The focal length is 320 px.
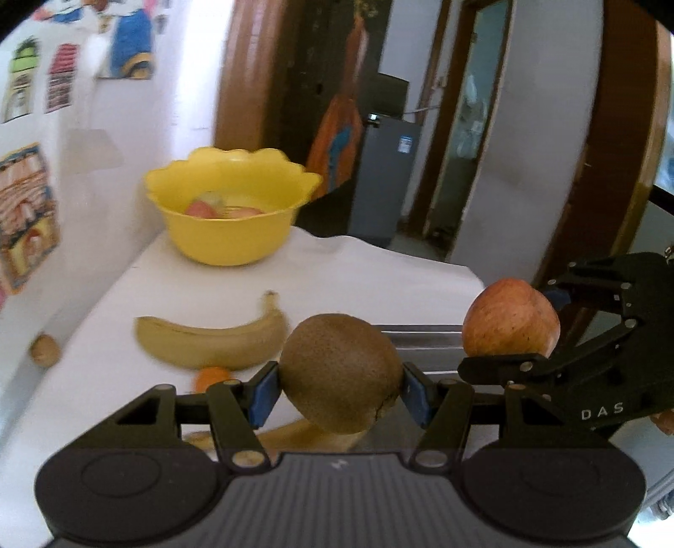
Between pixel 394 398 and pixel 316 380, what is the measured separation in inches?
1.41

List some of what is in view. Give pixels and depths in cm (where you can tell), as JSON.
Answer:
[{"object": "worktop", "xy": [346, 274], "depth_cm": 41.6}, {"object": "apple", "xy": [512, 323], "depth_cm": 15.4}, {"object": "brown kiwi", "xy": [341, 373], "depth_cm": 12.5}, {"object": "small orange", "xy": [213, 375]}]

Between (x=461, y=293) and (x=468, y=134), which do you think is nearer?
(x=461, y=293)

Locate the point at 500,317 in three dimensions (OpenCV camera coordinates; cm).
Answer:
(8.9, 1.4, 15.9)

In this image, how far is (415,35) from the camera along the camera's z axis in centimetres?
167.6

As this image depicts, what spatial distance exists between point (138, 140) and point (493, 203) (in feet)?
4.577

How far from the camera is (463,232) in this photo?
1.559 metres

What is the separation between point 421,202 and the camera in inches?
90.98

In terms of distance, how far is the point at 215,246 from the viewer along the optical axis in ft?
1.068

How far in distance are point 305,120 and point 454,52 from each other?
1907 mm

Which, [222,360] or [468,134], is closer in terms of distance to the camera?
[222,360]

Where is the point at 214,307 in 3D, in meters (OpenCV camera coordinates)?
(-0.132, 0.016, 0.308)

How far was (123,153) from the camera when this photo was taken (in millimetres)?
277

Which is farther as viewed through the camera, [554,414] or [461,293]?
[461,293]

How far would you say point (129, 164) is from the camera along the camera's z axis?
0.297 meters

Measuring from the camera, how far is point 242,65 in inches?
13.91

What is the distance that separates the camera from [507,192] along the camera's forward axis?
3.822ft

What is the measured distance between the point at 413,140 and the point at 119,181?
5.799 ft
